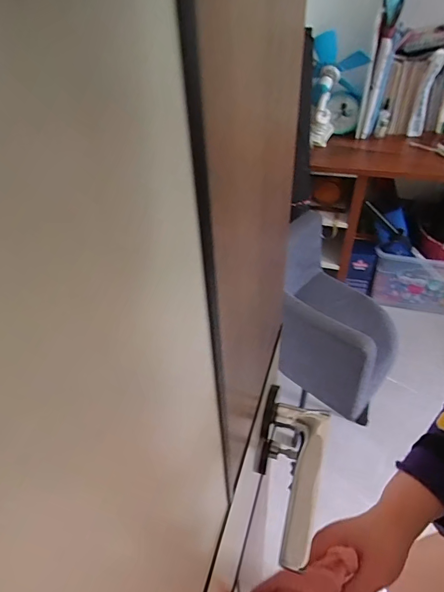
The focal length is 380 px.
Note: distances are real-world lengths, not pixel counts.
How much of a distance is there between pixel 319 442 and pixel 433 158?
41.22 inches

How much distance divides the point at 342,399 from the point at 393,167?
0.782 metres

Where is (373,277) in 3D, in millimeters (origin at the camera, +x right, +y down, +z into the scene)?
(654, -81, 1652)

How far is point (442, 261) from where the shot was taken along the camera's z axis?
1.533 m

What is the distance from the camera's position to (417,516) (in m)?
0.365

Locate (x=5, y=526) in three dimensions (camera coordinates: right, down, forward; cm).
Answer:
(-31.6, 33.6, 55.8)

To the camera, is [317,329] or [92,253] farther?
[317,329]

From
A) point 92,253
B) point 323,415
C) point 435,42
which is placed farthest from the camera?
point 435,42

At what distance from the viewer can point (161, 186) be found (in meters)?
0.481

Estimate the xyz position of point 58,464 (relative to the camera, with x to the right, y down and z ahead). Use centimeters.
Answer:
(-26.1, 27.0, 61.3)

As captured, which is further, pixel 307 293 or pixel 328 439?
pixel 328 439

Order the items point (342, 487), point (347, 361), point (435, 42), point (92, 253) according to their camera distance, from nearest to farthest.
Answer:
point (92, 253) → point (347, 361) → point (435, 42) → point (342, 487)

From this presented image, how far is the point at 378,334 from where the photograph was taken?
113.9 cm

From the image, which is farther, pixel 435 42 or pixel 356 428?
pixel 356 428

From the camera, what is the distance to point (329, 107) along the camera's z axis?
135.8cm

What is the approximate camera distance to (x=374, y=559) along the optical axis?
349 mm

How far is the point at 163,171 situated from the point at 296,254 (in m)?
0.825

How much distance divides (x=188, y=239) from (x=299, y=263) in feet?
2.573

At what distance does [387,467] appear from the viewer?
135.1 cm

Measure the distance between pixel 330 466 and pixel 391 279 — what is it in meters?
0.817

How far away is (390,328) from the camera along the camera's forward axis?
1151 millimetres

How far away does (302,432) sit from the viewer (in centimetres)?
35.6

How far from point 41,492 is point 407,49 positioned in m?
1.488
